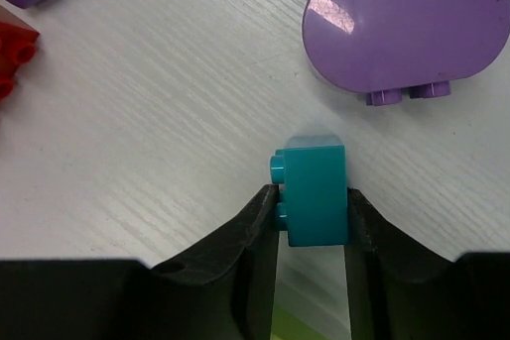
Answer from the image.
Are the gripper fingertips closer than 1 cm to the blue lego at column 309, row 168?

no

What distance along the pointing axis separates the jaws from the red lego at column 18, row 38?

3.4 cm

what's the side-to-side gap from the fingers to the red lego at column 18, row 38

10.4 cm to the left

